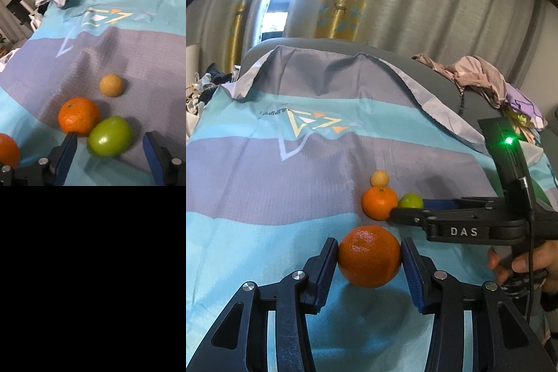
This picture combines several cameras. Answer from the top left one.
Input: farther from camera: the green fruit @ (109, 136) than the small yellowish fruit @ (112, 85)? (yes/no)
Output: no
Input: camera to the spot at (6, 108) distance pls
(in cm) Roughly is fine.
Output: Its depth is about 23 cm.
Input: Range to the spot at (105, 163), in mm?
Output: It's roughly 117 mm from the lens.
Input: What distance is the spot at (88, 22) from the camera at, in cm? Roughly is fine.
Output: The camera is 26 cm from the spot at (88, 22).
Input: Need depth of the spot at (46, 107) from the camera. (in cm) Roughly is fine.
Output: 15 cm.
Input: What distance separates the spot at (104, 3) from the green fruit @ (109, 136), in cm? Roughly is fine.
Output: That's roughly 39 cm.
